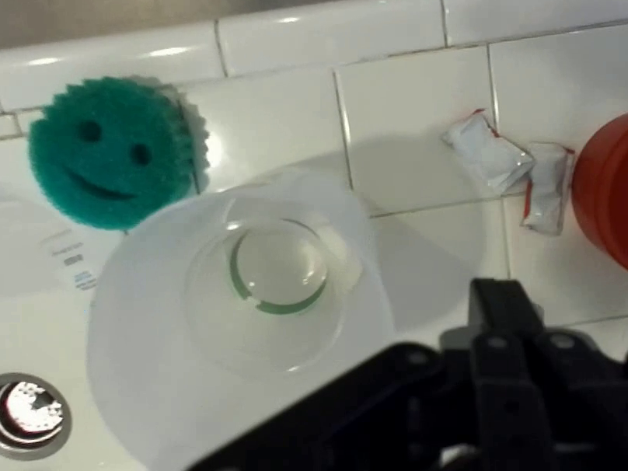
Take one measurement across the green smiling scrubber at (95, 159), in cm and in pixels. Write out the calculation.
Actual size: about 9.9 cm
Opposite edges: (42, 191), (178, 110)
Apparent size = sqrt((178 - 42)^2 + (191 - 110)^2) = 158 px
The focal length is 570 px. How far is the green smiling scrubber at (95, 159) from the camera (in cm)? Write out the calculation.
Depth = focal length * actual size / apparent size = 570 * 9.9 / 158 = 35.7 cm
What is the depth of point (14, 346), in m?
0.632
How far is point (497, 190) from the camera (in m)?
0.426
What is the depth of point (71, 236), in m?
0.562
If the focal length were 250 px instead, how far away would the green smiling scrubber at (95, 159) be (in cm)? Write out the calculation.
Depth = focal length * actual size / apparent size = 250 * 9.9 / 158 = 15.7 cm
